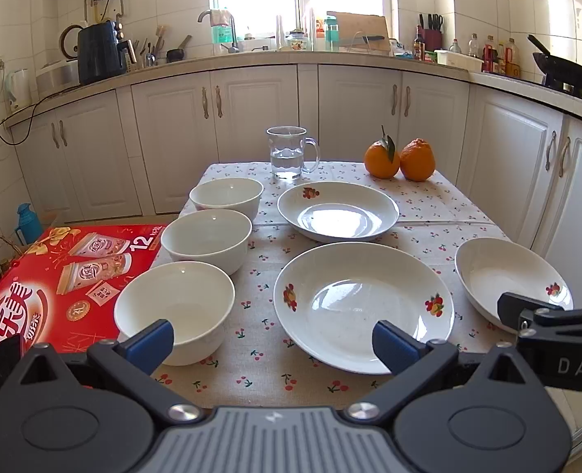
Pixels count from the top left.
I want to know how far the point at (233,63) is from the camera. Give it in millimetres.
1087 millimetres
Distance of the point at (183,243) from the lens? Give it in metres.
0.36 metres
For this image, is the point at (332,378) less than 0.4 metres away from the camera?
yes
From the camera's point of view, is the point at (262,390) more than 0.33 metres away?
no
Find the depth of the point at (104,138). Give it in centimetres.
123 centimetres
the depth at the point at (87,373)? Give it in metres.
0.07 metres
